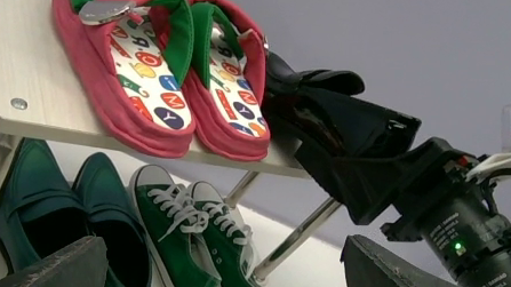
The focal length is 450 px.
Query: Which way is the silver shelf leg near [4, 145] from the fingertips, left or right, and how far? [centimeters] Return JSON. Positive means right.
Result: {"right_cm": -18.8}
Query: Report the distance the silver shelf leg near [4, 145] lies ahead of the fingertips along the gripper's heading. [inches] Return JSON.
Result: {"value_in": 7.0}
